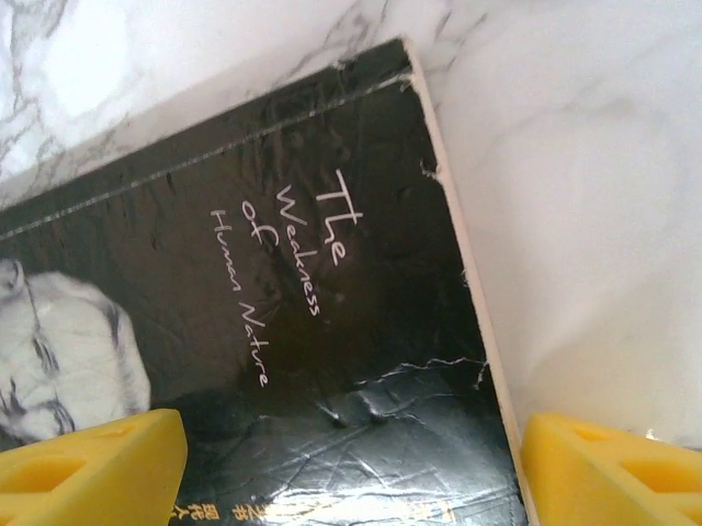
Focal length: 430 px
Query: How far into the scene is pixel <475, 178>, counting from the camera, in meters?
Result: 0.090 meters
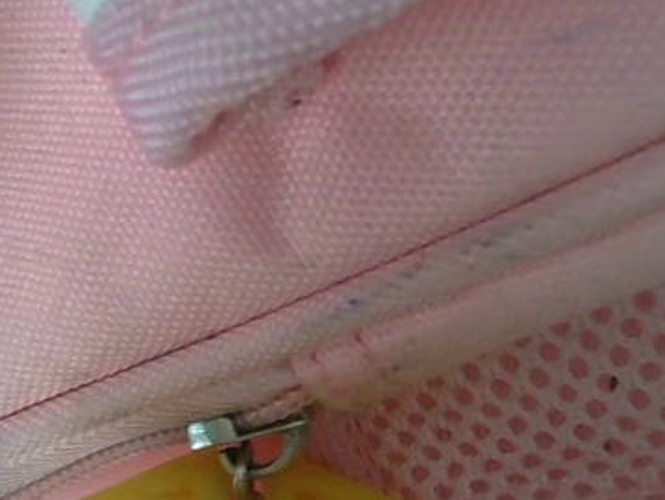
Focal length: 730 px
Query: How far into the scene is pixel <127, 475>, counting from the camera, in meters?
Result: 0.081 meters
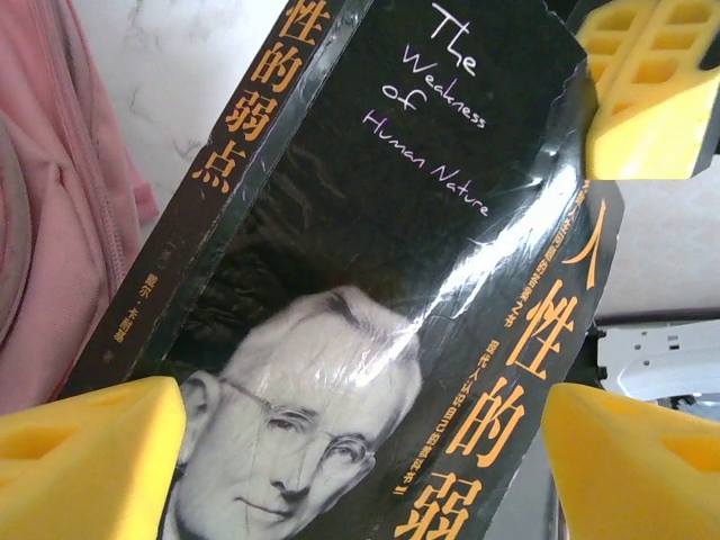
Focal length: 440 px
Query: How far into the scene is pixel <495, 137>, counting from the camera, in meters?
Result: 0.107 meters
